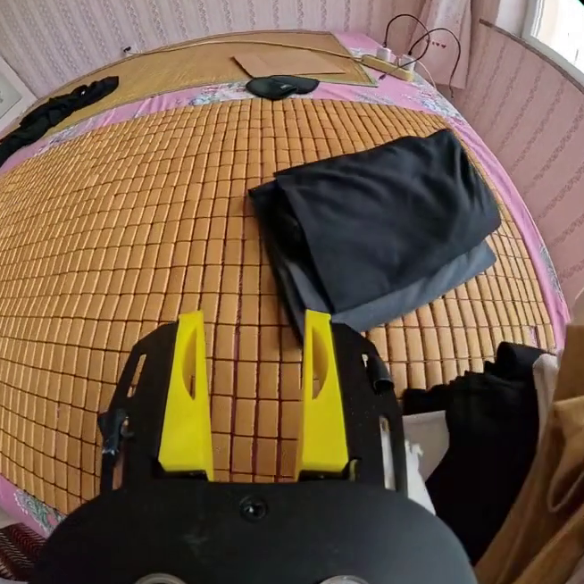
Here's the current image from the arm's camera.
1. Between pixel [229, 371] and pixel [339, 120], how much farther out is the latter?
A) 14.7 centimeters B) 8.6 centimeters
A
2. Depth of pixel [112, 268] from the viewer?
A) 36.5 centimeters B) 21.0 centimeters
B
3. How far does pixel [51, 470] lie from the point of view of this shot?
A) 12.1 centimeters B) 5.6 centimeters
A
4. Range to pixel [145, 279]?
A) 11.6 centimeters B) 20.6 centimeters
B
5. Could you estimate how far pixel [254, 332] is from the camera?
A) 36.7 centimeters B) 19.1 centimeters
B
6. Depth to pixel [271, 457], please.
A) 15.5 centimeters B) 29.7 centimeters
A
